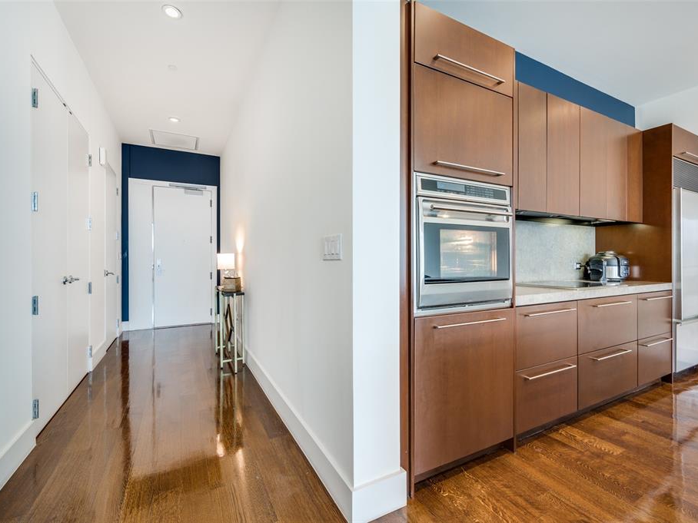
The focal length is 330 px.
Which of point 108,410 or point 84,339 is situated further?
point 84,339

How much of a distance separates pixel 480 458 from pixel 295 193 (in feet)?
6.13

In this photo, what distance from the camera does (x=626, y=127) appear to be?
10.0ft

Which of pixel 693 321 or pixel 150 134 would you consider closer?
pixel 693 321

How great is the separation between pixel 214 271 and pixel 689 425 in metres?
5.66

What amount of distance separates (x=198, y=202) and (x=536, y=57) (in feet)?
16.1

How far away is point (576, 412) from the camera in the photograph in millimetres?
2273

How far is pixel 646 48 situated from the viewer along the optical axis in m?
2.98

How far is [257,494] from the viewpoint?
1.54m

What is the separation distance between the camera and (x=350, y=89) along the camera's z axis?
54.7 inches

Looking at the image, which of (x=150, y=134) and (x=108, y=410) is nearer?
(x=108, y=410)

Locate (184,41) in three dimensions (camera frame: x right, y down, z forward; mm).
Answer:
(-1328, -1765, 2595)

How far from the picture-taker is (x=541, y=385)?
202 cm

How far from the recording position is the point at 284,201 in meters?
2.22

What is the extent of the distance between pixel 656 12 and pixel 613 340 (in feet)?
8.09

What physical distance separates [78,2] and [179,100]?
1.37m

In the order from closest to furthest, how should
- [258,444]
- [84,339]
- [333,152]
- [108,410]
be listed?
[333,152] → [258,444] → [108,410] → [84,339]

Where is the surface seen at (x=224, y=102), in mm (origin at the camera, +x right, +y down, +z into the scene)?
(-1379, -1759, 3590)

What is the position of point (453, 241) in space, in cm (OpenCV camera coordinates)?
(51, -10, 166)

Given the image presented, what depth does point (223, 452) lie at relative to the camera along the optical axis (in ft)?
6.12

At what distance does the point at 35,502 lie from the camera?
4.76 ft

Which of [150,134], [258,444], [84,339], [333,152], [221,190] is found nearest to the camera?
[333,152]

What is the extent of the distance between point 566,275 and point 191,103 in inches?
171
